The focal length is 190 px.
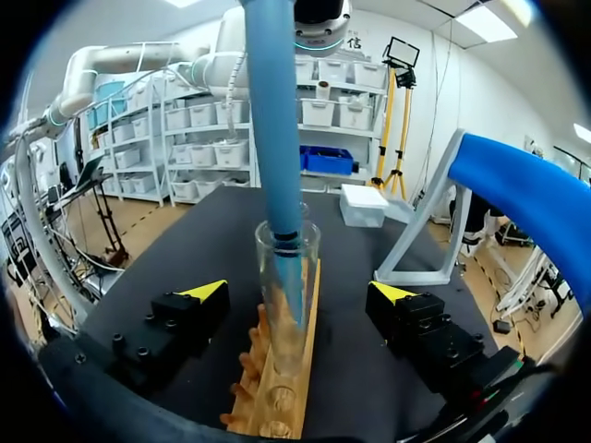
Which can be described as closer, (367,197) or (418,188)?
(367,197)

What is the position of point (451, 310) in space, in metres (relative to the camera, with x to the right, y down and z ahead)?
(0.260, 0.163, 0.228)

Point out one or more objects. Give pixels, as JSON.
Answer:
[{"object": "glass test tube", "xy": [287, 278]}]

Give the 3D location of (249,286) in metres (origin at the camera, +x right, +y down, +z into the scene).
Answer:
(-0.079, 0.113, 0.290)

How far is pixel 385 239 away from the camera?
1.391 feet

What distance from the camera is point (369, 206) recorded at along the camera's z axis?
0.442m

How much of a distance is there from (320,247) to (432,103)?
99.35 inches

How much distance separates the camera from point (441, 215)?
2.241m

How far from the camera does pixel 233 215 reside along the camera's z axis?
49.2 centimetres

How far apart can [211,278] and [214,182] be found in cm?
188.3

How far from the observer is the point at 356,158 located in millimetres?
2174

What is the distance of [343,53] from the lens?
1583 millimetres

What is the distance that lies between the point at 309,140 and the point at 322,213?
72.76 inches

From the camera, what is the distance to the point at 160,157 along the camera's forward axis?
7.268 feet

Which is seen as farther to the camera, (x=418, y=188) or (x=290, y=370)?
(x=418, y=188)

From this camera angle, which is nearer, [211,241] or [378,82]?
[211,241]

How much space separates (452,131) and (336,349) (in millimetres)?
2845

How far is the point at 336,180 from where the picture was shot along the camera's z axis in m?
2.150
